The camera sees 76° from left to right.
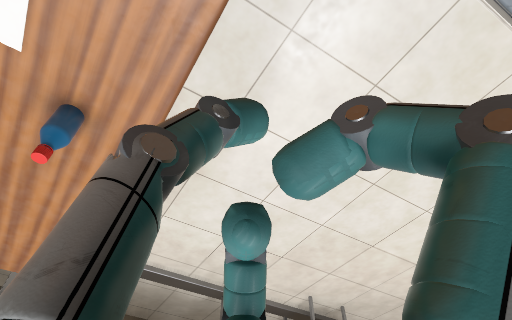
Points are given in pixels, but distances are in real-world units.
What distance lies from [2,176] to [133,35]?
1.954 feet

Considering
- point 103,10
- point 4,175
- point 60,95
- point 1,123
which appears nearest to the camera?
point 103,10

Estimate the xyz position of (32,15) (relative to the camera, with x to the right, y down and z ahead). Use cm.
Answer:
(-41.3, -26.7, 60.1)

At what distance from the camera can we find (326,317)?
335.0cm

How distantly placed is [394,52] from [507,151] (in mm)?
1581

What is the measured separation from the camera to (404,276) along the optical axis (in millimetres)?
2804

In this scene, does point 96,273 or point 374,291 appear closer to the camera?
point 96,273

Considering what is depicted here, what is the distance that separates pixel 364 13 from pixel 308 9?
0.233 metres

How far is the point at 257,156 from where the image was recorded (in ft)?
6.160

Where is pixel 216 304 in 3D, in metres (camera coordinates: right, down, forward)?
(-0.386, 1.413, 3.182)

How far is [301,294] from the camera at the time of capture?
3035 mm

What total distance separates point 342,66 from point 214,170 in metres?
0.933

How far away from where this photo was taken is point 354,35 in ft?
4.611

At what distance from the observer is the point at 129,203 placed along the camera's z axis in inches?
2.65

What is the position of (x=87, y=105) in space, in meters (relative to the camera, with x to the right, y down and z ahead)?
(-0.379, -0.123, 0.732)

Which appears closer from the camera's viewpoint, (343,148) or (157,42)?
(343,148)

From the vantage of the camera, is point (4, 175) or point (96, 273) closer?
point (96, 273)

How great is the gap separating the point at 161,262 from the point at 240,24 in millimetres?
2036

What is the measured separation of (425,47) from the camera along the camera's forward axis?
1440 mm

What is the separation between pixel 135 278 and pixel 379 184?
2127mm

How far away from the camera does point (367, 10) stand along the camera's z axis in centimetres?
133.6

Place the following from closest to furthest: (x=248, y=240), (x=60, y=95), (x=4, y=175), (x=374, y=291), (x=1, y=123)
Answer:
(x=248, y=240) < (x=60, y=95) < (x=1, y=123) < (x=4, y=175) < (x=374, y=291)

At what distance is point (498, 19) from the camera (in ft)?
4.457
